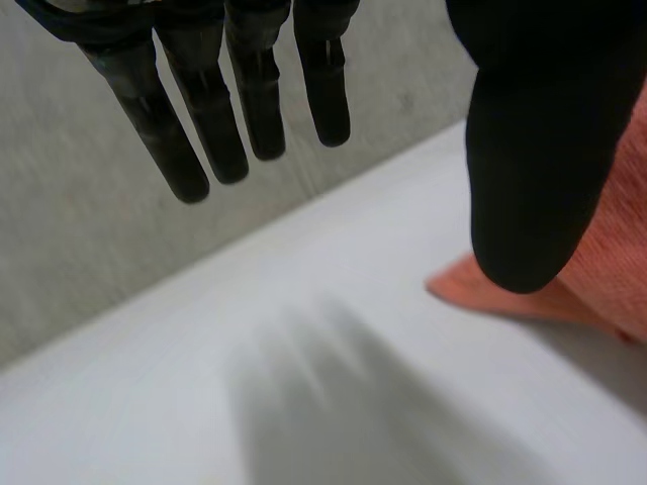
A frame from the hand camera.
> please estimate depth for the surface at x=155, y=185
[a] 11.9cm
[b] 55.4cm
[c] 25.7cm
[b] 55.4cm
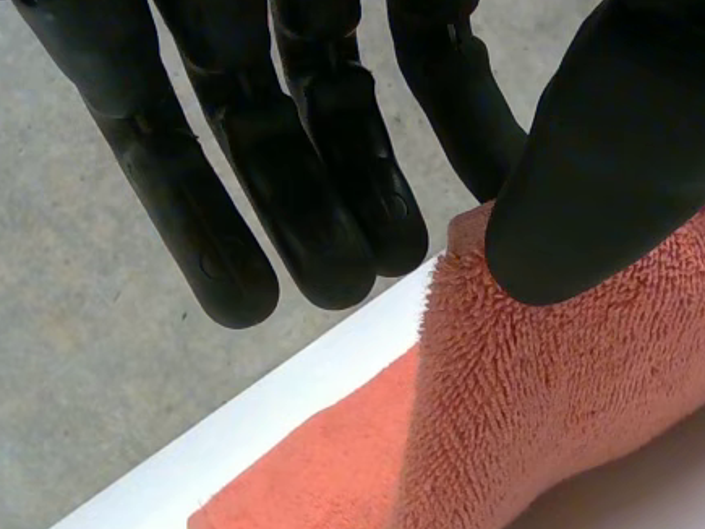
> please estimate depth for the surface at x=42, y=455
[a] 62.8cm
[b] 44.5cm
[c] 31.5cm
[a] 62.8cm
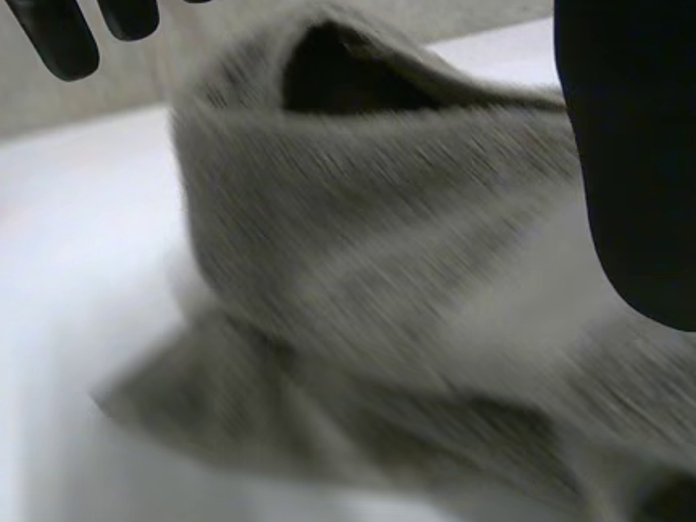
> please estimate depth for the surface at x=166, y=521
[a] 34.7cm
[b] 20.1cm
[b] 20.1cm
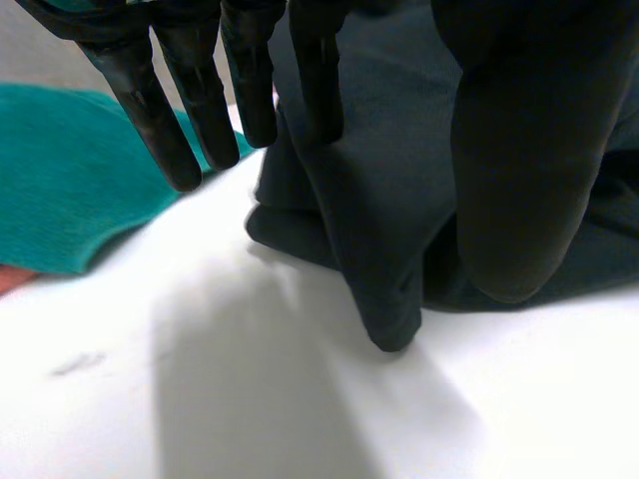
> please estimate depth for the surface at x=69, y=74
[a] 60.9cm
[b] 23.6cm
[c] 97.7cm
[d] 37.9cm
[a] 60.9cm
